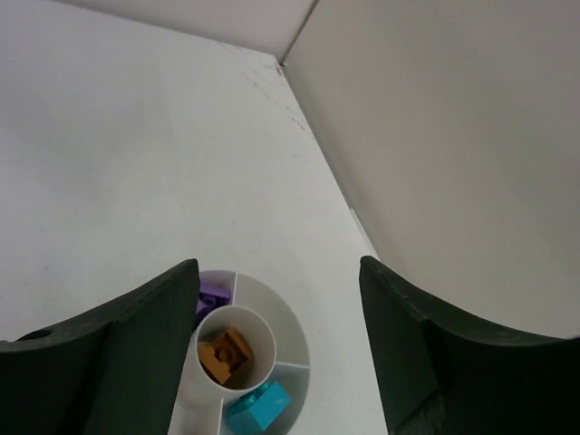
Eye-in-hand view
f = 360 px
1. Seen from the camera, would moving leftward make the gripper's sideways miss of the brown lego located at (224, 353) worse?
no
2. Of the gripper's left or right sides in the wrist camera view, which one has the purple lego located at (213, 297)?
left
